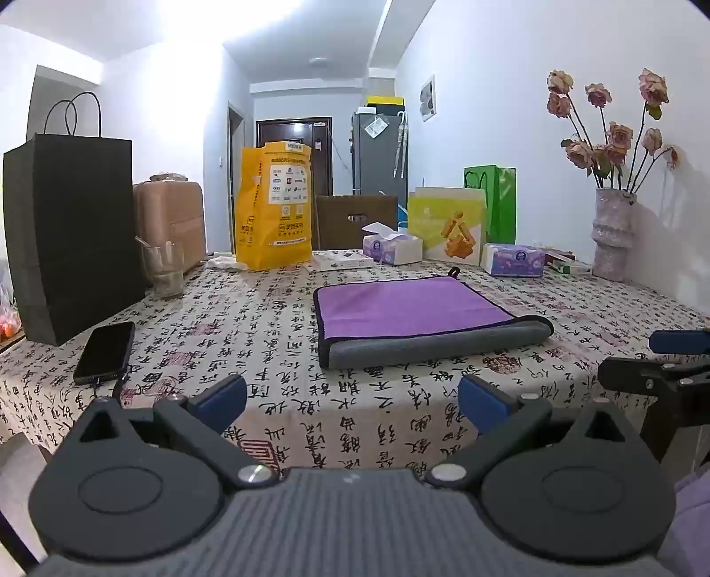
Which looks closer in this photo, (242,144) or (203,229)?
(203,229)

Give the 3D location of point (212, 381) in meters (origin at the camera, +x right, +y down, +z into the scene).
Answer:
(-0.145, 0.088, 0.312)

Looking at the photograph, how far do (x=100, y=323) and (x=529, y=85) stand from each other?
1631 millimetres

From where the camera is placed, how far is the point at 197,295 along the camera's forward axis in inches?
23.53

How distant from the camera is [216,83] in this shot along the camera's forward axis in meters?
2.75

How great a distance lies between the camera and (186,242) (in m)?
0.73

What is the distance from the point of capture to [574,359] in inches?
12.99

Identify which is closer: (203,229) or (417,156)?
(203,229)

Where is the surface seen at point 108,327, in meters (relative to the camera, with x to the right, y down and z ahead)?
(-0.372, 0.047, 0.403)

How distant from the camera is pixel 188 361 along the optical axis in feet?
1.14

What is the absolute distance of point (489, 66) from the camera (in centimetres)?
133.5

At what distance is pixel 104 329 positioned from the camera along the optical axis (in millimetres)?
393

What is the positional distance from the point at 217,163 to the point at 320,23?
1830mm

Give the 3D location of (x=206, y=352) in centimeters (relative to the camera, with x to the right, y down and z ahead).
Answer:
(-17.9, 6.9, 37.4)

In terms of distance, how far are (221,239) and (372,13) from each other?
281.7cm

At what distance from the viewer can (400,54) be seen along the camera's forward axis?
296.1 cm

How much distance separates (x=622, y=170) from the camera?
2.001ft

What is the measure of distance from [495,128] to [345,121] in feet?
12.40

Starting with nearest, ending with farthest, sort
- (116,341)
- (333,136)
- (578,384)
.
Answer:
(578,384) < (116,341) < (333,136)

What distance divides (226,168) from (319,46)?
182.4 centimetres

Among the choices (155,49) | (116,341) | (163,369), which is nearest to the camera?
(163,369)

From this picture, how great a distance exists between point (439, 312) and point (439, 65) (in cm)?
238.3

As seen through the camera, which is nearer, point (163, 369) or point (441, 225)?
point (163, 369)
